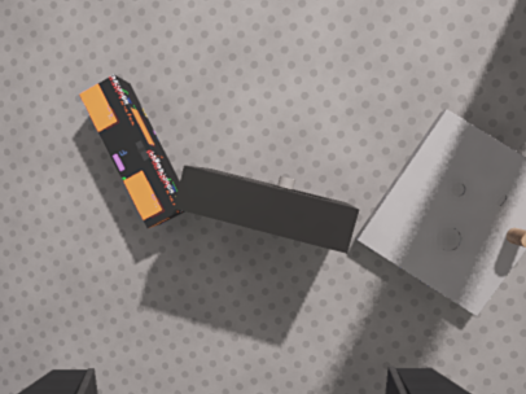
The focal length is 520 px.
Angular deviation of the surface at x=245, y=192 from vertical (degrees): 90
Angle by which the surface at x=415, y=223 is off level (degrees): 0
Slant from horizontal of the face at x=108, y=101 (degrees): 0
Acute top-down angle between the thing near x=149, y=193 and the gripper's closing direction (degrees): 64
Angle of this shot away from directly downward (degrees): 5
